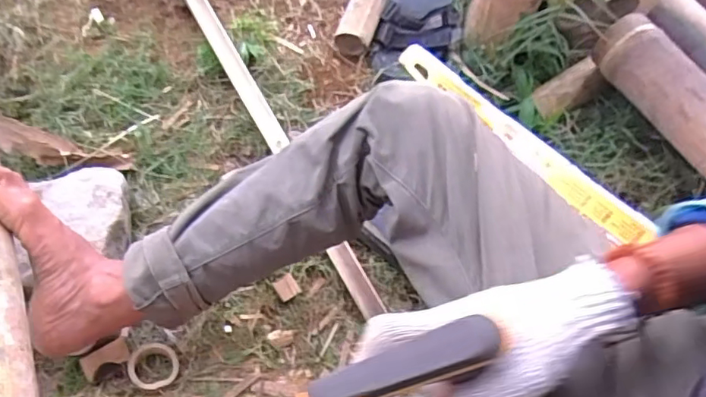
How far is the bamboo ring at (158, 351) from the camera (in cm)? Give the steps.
Endpoints: (126, 366), (180, 366)
Real span ≈ 6.9 cm
Span in the image = 180 - 126 = 54 px
Focal length ≈ 560 px
Depth = focal length * real span / span in the image = 560 * 6.9 / 54 = 71.6 cm
